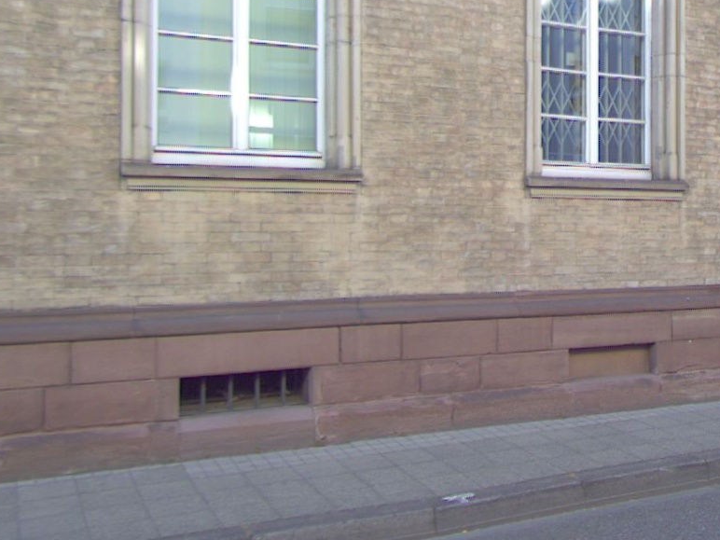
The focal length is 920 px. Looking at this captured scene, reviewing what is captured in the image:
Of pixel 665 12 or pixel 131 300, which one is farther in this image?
pixel 665 12

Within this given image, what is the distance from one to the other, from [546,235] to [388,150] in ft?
4.75

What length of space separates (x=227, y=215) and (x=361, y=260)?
968 mm

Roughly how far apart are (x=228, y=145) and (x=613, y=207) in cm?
306

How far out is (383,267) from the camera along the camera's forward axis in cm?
671

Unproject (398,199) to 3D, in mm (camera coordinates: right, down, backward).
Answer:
(287, -494, -6682)

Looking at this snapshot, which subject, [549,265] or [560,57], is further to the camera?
[560,57]

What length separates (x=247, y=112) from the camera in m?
7.03

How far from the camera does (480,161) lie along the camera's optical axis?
6.86 meters

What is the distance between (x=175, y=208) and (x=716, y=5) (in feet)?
15.9

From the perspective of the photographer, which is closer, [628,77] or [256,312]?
[256,312]

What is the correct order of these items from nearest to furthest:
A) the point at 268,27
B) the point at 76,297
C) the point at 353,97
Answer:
the point at 76,297 < the point at 353,97 < the point at 268,27

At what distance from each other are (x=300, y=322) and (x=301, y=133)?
59.5 inches

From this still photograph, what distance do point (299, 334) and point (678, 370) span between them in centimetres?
325

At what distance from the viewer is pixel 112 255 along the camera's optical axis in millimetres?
6117

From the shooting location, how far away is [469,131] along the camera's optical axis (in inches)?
269

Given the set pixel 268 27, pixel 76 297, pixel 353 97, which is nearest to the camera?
pixel 76 297

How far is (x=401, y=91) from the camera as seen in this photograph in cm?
666

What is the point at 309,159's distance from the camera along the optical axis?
6670mm

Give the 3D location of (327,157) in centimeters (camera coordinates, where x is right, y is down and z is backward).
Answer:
(-21, -77, -661)

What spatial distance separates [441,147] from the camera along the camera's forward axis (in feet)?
22.2

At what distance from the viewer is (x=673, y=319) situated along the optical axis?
739cm

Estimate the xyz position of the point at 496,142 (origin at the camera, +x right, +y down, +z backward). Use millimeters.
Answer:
(1043, -934, -6907)
